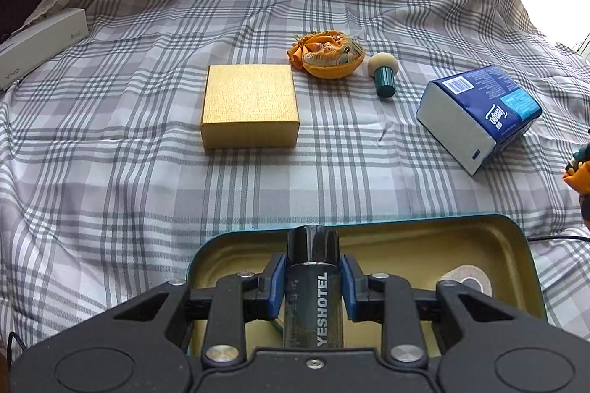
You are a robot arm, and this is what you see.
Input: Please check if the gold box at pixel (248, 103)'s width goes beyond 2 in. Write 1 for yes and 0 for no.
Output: 1
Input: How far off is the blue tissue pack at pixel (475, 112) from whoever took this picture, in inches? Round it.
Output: 11 in
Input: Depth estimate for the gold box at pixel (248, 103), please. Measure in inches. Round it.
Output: 11 in
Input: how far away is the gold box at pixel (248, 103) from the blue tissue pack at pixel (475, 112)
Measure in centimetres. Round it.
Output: 22 cm
